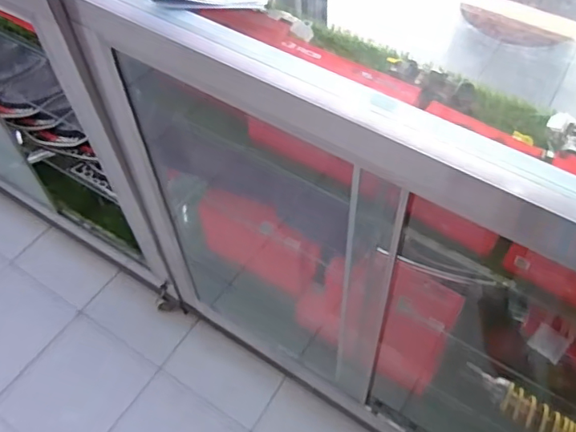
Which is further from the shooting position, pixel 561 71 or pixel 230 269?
pixel 561 71

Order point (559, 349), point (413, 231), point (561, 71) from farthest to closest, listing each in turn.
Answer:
1. point (561, 71)
2. point (559, 349)
3. point (413, 231)

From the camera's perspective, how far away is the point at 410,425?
124.8 cm

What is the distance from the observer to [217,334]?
1.611 m

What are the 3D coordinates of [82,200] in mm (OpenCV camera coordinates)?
(-610, -54, 1673)

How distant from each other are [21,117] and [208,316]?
0.767 metres

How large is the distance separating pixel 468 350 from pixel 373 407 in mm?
260

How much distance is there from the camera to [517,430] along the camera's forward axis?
3.951 ft

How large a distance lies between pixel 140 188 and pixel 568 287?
0.823 meters

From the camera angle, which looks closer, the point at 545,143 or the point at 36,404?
the point at 545,143

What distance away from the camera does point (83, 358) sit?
166.0cm

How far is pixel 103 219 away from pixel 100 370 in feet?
1.389

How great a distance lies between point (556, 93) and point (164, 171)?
1994 mm

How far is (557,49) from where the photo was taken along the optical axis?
240.4cm

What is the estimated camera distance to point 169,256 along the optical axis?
1390 millimetres

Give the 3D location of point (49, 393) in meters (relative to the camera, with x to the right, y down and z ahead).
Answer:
(-0.643, 0.474, 1.598)

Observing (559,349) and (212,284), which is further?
(212,284)

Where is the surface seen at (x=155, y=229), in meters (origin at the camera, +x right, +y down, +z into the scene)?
(-0.305, 0.026, 1.294)

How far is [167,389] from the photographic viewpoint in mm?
1573

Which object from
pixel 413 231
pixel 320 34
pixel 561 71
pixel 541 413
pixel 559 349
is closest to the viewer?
pixel 413 231

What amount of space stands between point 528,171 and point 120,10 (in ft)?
1.879

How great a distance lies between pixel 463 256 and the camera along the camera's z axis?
0.699m

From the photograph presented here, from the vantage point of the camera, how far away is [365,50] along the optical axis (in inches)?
36.43
